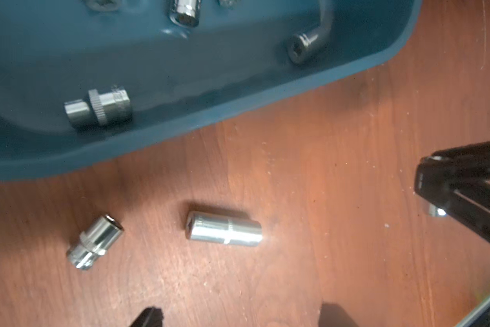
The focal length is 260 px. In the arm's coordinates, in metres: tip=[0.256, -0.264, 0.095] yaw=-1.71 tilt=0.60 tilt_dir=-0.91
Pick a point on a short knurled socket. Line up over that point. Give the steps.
Short knurled socket: at (104, 232)
Where the gripper would land: (189, 239)
Error right in the picture ≈ -0.048 m
Error up in the picture ≈ 0.016 m
Picture right, in the arm's axes = (cos(yaw), sin(yaw)) = (cos(-1.71), sin(-1.71)) = (-0.139, -0.990)
Picture up, in the arm's axes = (-sin(yaw), cos(yaw)) = (0.990, -0.139)
Move = error right × picture right + error up × picture up = -0.048 × (-0.139, -0.990) + 0.016 × (0.990, -0.139) = (0.023, 0.045) m
Target = tip + move = (0.256, -0.264) + (0.023, 0.045) = (0.279, -0.219) m
Distance to move = √(0.023² + 0.045²) = 0.051 m
Already lined up (within 0.02 m)? 0.051 ≥ 0.02, so no
